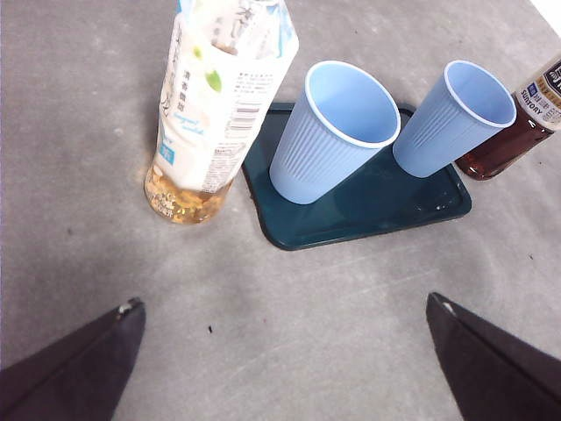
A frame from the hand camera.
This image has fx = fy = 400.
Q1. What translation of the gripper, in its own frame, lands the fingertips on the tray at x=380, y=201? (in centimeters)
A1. right 10.2 / down 7.2 / forward 30.7

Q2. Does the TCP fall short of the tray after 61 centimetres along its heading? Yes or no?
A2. No.

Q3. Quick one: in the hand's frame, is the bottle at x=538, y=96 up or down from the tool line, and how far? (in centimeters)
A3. up 3.6

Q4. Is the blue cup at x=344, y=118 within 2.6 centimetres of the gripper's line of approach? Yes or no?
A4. No.

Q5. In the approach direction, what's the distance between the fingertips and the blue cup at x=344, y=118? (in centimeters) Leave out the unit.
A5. 26.9

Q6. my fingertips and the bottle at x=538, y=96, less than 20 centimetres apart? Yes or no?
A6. No.

